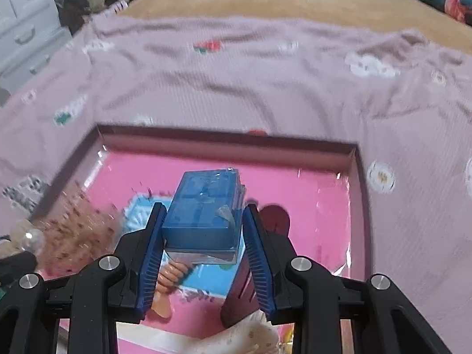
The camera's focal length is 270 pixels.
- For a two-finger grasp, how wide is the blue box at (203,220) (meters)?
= 0.030
